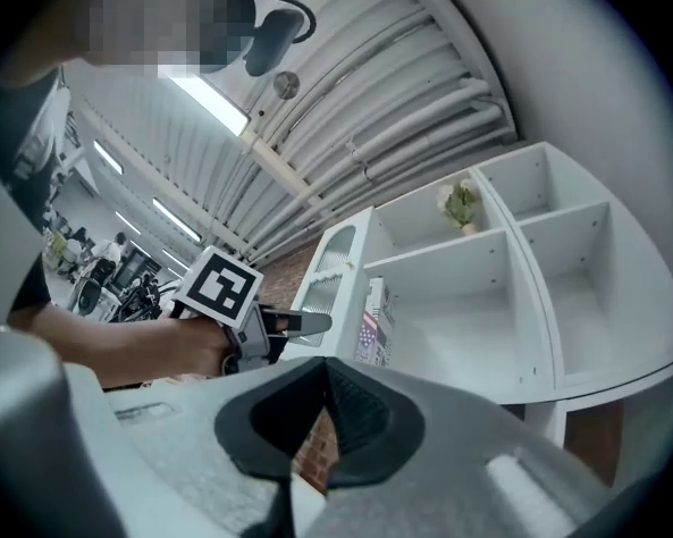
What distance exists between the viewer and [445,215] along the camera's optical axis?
1.764 ft

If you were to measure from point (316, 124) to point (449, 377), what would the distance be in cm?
190.2

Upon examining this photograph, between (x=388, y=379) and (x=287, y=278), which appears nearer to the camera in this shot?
(x=388, y=379)

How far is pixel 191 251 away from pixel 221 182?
323.0 cm

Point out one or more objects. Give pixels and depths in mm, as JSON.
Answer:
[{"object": "book", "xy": [372, 319], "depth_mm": 400}]

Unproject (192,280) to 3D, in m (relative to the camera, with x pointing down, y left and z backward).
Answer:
(0.011, 0.130, -0.126)

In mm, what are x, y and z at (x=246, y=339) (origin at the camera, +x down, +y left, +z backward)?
(70, 87, -148)

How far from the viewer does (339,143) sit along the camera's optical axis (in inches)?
54.32

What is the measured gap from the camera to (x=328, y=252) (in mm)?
761

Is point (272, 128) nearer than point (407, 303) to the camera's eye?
No

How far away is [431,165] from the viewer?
3.322 ft

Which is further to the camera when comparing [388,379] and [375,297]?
[375,297]

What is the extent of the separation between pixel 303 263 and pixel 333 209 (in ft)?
2.032

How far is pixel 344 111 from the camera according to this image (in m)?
1.148

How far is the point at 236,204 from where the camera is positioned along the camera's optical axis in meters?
2.377

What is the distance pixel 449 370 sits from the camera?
1.289 ft

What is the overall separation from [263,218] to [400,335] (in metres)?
2.573

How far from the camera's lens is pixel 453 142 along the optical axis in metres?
0.845
